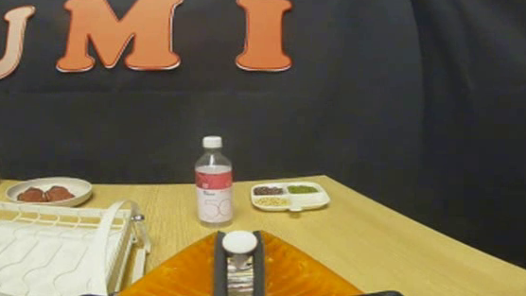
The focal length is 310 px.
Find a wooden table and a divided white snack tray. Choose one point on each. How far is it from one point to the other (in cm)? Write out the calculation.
Wooden table: pixel (419, 269), depth ≈ 30.1 cm
Divided white snack tray: pixel (289, 195), depth ≈ 62.0 cm
Offset across the image ≈ 12.5 cm
Depth offset = 62.0 - 30.1 = 31.9 cm
Straight-line distance = sqrt(offset across the image^2 + depth offset^2) = sqrt(12.5^2 + 31.9^2) = 34.3 cm
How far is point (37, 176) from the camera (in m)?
0.781
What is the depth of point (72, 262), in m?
0.342
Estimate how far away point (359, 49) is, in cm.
85.1
